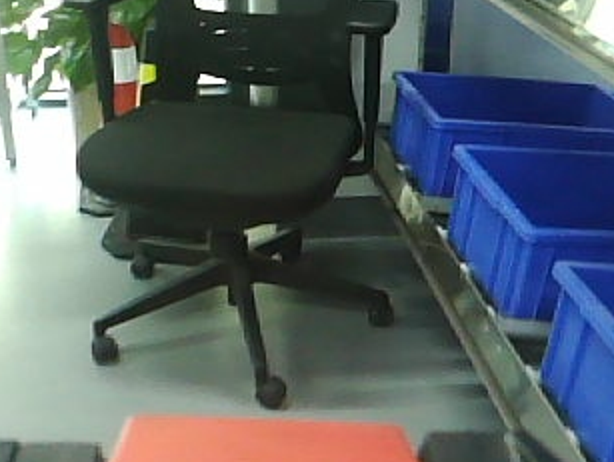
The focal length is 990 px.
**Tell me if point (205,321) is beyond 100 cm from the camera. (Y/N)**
Y

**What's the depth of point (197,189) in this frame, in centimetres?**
roughly 166.5 cm

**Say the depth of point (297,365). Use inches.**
roughly 77.2 in

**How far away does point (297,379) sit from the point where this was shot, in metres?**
roughly 1.918 m

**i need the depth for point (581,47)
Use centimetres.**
roughly 107.9 cm

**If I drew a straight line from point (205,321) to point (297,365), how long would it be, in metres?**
roughly 0.260 m

